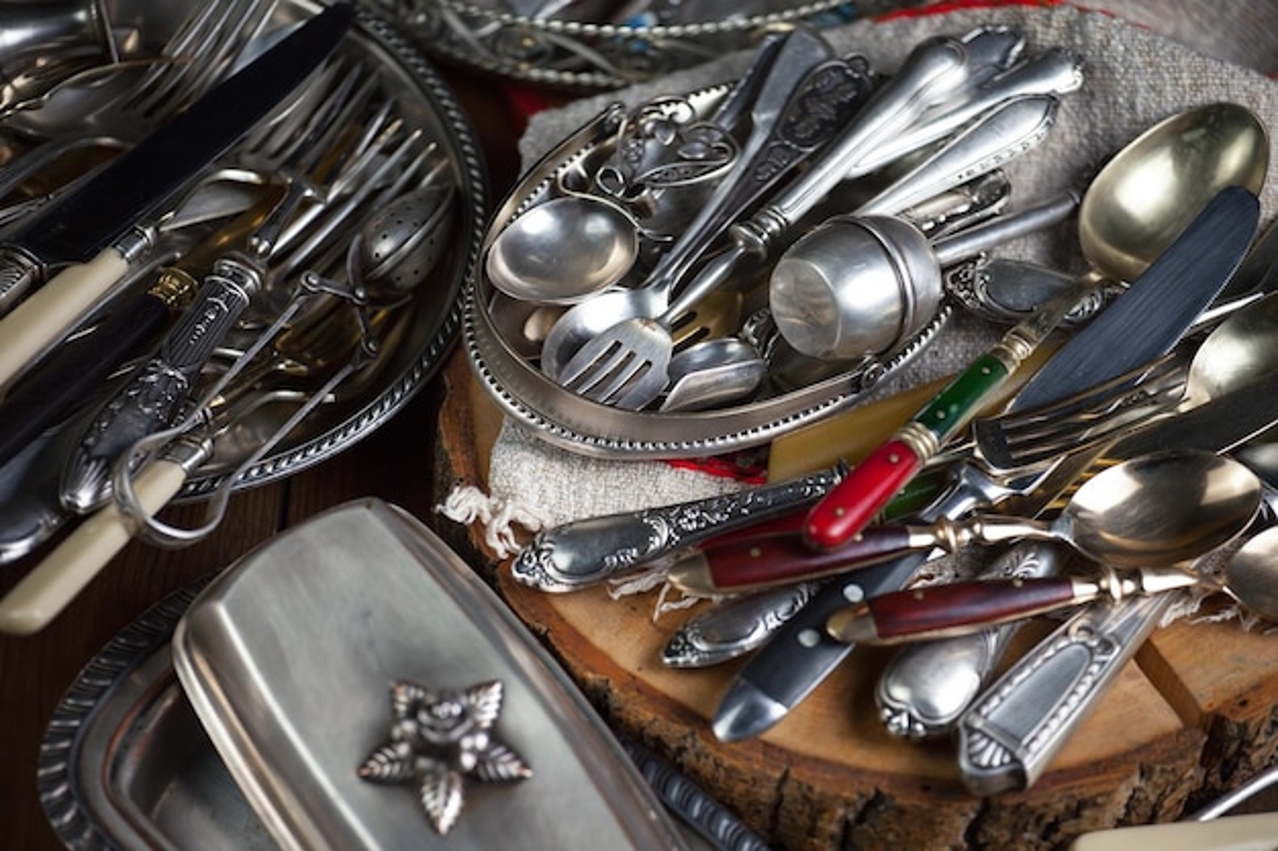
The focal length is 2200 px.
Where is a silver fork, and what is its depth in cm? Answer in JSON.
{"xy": [793, 496], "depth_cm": 59.0}
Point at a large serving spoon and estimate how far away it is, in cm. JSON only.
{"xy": [1089, 521], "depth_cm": 57.8}
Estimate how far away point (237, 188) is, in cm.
68.2
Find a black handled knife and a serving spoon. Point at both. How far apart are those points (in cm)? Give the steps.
Black handled knife: at (1164, 307), depth ≈ 61.7 cm
Serving spoon: at (1111, 249), depth ≈ 66.3 cm
Offset across the image ≈ 2.0 cm
Depth offset = 66.3 - 61.7 = 4.6 cm
Straight-line distance = √(offset across the image² + depth offset²) = √(2.0² + 4.6²) = 5.0 cm
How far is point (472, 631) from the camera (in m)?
0.544
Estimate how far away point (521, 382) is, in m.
0.604
